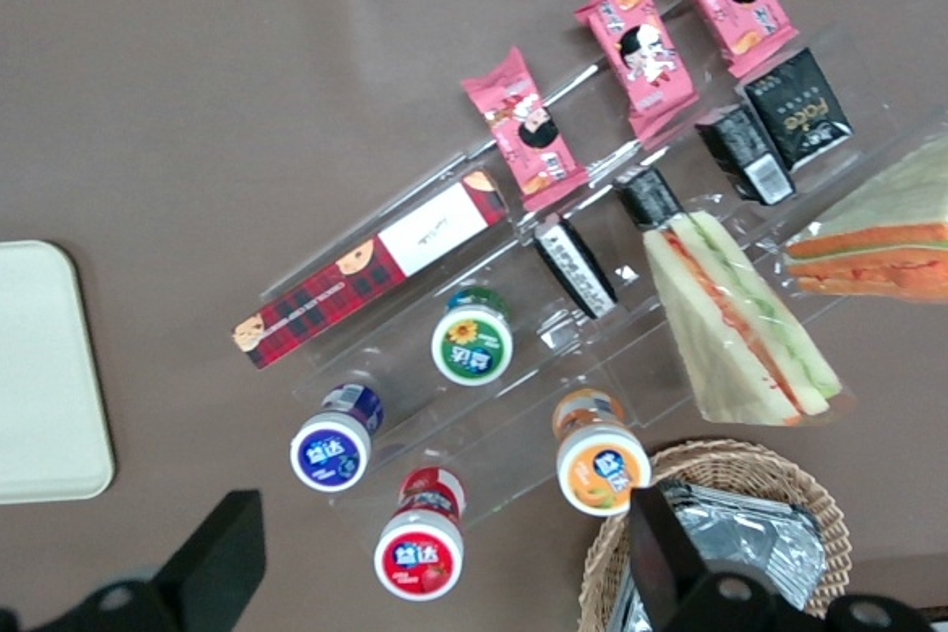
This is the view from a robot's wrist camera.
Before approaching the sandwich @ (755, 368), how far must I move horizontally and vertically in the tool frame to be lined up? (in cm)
15.9cm to the right, then 2.3cm down
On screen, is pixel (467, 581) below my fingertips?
yes
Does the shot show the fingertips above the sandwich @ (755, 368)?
no
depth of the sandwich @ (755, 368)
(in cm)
35.4cm
